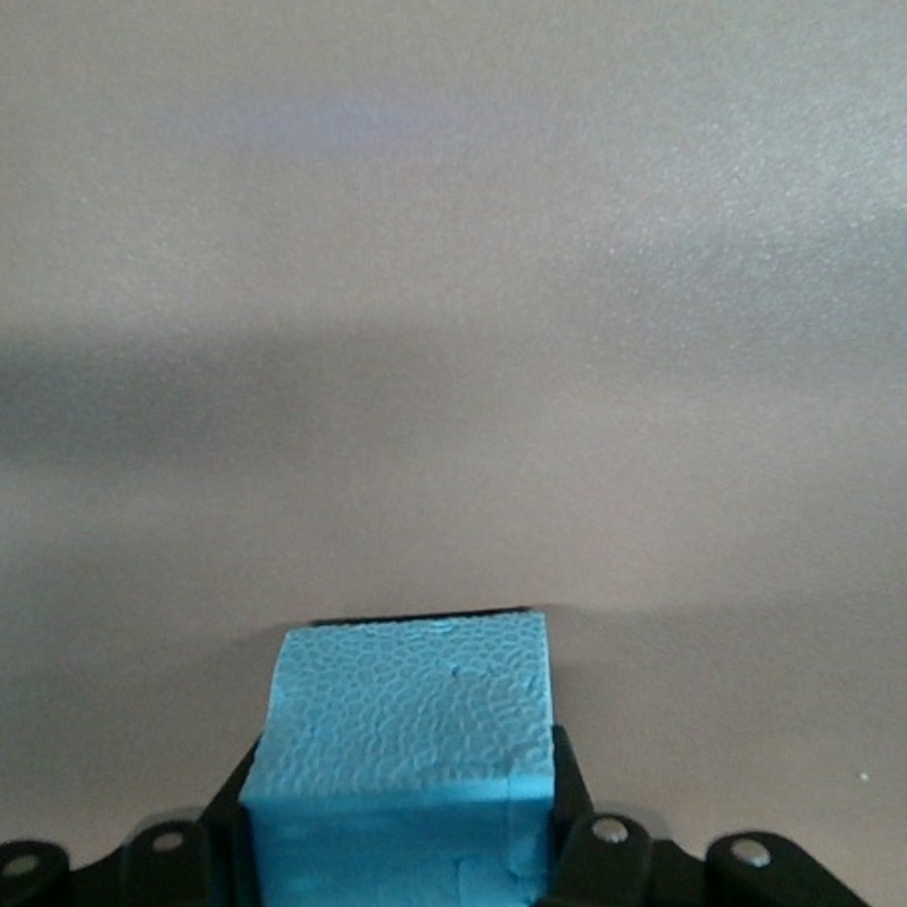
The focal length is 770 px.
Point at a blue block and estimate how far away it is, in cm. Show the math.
Location: (401, 787)
Edges: (248, 781), (553, 781)
Apparent span = 553 - 248 = 305 px
Actual span ≈ 5.2 cm
Depth = focal length * actual span / apparent span = 770 * 5.2 / 305 = 13.1 cm
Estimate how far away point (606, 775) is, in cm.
19.4
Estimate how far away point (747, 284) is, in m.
0.164
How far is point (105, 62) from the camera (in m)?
0.158
